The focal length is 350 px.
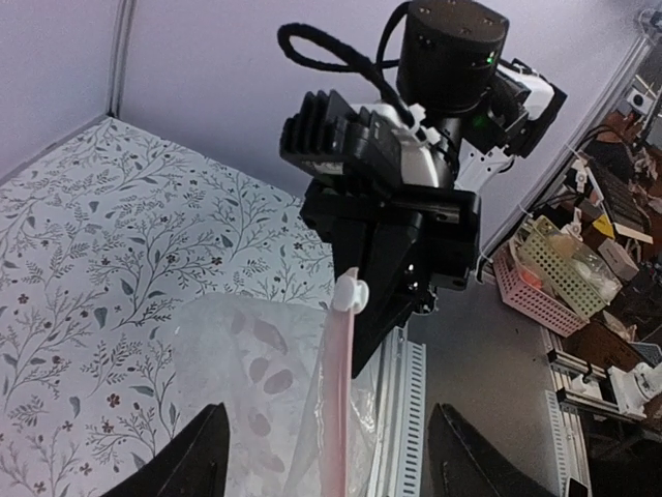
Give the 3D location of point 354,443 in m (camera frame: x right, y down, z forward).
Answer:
(0.035, 0.265, 0.417)

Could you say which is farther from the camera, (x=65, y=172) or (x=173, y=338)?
(x=65, y=172)

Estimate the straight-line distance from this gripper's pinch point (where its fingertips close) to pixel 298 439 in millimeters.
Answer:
364

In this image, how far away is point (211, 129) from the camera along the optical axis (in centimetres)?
76.9

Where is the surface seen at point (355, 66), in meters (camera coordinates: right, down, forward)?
(0.011, -0.071, 0.129)

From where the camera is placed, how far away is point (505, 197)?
733 millimetres

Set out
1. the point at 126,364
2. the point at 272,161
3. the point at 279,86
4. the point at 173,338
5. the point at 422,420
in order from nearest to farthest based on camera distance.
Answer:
1. the point at 126,364
2. the point at 173,338
3. the point at 422,420
4. the point at 279,86
5. the point at 272,161

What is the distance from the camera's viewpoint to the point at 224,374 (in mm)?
427

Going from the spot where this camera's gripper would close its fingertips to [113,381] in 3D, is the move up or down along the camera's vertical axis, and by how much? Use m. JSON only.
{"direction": "down", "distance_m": 0.116}

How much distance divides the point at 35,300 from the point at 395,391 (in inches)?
21.45

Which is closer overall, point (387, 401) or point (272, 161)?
point (387, 401)

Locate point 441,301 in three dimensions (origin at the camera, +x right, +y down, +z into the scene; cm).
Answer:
(23.5, 12.0, 69.8)

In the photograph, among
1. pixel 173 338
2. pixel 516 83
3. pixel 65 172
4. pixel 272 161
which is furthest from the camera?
pixel 272 161

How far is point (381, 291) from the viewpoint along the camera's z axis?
0.169 meters

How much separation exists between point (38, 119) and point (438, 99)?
74.5 cm

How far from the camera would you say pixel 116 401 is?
13.35 inches

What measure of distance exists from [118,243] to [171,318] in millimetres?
161

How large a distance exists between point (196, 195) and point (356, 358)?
56.5 cm

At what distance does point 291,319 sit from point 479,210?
0.407 m

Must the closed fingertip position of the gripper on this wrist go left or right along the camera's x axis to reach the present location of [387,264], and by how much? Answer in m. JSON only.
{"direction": "right", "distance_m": 0.029}

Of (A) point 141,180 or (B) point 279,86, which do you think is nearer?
(A) point 141,180

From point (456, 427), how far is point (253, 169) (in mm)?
796

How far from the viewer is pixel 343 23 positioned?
0.583 m

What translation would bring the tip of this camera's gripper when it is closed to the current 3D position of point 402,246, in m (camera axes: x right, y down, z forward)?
(0.036, -0.050, 0.076)

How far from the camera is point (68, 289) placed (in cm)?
40.4

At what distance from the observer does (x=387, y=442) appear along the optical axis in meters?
0.435

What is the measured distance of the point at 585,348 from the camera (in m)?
1.149
